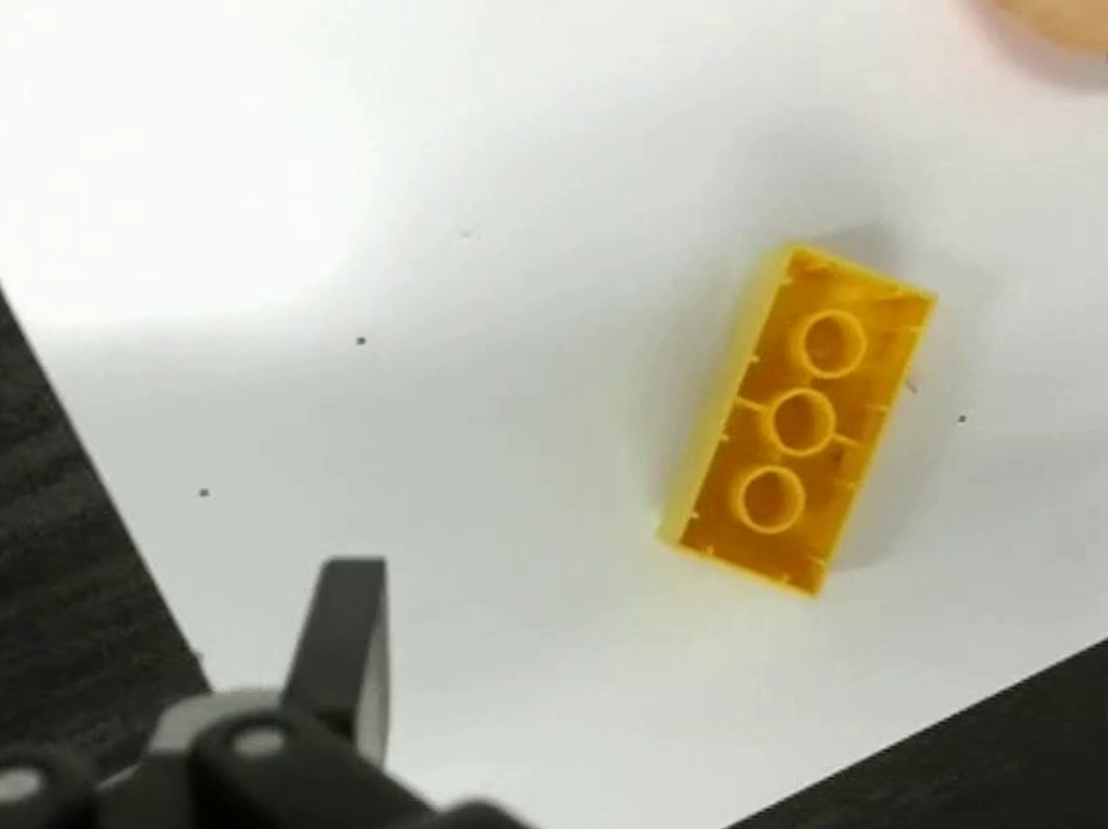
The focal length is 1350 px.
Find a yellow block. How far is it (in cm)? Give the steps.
Position in the image: (801, 417)
Opposite edges: (736, 568), (857, 263)
Apparent size = √((857 - 736)² + (568 - 263)²) = 328 px
True size ≈ 6.5 cm
Distance = focal length × true size / apparent size = 1350 × 6.5 / 328 = 26.8 cm
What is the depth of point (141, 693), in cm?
104.5
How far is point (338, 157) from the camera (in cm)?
28.1
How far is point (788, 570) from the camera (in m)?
0.279
